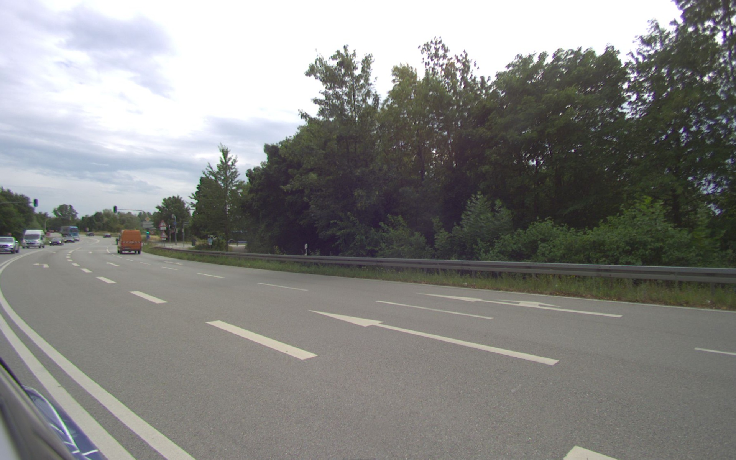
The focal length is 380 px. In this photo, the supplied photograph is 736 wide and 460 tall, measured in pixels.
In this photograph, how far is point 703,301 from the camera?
26.3 feet

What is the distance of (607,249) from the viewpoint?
10933 mm

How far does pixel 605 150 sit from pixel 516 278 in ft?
31.1

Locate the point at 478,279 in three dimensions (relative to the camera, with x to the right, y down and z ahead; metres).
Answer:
(3.80, 1.62, 12.51)

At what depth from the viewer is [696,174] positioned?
14451 mm

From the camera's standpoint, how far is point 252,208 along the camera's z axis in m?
32.4

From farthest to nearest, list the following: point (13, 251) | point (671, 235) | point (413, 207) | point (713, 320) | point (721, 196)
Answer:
point (13, 251), point (413, 207), point (721, 196), point (671, 235), point (713, 320)

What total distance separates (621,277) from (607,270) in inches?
13.4

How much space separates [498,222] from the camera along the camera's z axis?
1377 centimetres

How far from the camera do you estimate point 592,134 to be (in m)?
16.4

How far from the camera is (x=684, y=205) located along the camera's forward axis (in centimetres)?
1658

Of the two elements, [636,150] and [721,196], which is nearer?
[636,150]

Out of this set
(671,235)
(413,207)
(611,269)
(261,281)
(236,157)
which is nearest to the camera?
(611,269)

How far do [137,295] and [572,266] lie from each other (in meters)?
11.8

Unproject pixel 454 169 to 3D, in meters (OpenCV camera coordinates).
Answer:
(5.24, -3.31, 21.87)

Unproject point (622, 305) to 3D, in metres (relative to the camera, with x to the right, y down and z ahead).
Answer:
(5.65, 1.62, 8.32)

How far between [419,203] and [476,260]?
1023 cm

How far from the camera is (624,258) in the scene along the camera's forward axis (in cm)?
1048

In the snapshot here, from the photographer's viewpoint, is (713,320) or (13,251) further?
(13,251)

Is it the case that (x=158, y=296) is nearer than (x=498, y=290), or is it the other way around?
(x=158, y=296)

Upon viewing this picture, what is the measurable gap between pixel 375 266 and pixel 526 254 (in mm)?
5717

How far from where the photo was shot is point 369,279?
14.9m

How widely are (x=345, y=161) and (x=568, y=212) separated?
9916 mm
